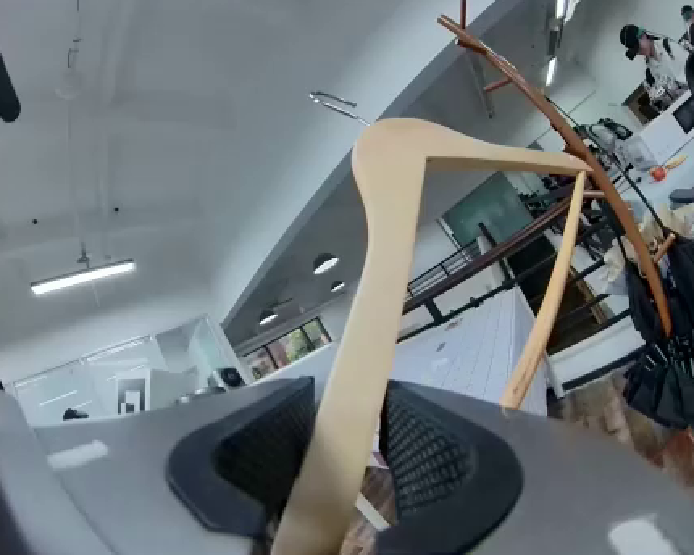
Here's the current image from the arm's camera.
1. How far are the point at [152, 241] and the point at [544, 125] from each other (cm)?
Around 816.3 centimetres.
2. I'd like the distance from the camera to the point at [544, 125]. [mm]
4111 millimetres or so.
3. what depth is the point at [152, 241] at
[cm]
About 308.8 centimetres.
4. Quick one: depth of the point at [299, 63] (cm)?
Approximately 172.1 centimetres.
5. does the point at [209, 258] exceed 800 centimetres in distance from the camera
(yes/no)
No
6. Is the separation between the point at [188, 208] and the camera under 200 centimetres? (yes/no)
No
